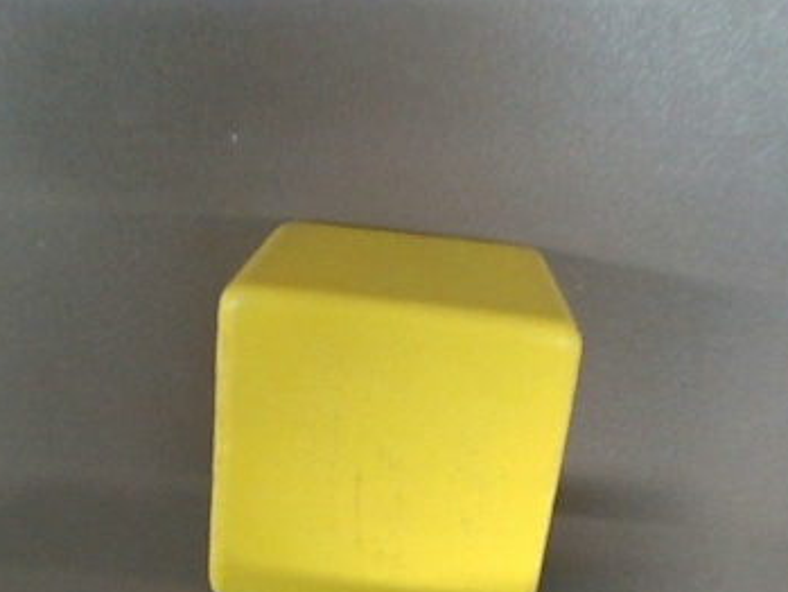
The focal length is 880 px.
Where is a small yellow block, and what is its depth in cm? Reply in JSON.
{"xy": [400, 367], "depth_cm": 12.2}
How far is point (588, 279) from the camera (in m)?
0.163
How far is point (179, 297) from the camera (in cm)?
16.8
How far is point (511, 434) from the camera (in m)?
0.124
